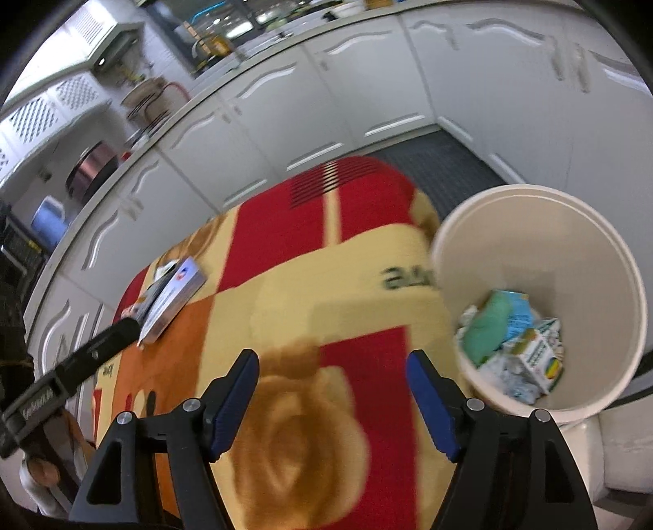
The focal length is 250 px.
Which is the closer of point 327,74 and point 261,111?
point 327,74

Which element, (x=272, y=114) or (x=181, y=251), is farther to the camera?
(x=272, y=114)

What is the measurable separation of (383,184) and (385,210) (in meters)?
0.040

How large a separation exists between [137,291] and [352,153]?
1214 millimetres

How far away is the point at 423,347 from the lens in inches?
5.27

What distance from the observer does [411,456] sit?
104 mm

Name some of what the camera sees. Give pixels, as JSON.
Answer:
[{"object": "white bin", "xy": [612, 261]}]

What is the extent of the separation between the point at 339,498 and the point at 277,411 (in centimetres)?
7.1

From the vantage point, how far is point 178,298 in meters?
0.251

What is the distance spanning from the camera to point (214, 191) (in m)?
1.298

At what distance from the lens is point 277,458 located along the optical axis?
0.431ft

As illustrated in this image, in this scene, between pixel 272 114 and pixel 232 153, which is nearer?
pixel 272 114

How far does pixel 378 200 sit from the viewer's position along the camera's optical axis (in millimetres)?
210

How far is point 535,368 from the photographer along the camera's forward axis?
0.254 m

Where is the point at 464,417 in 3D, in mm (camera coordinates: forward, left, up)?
(67, -45, -42)

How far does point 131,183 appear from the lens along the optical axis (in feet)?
2.643

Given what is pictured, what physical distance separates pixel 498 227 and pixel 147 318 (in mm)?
463

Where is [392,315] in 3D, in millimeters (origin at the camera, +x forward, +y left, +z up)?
(151, -39, -16)
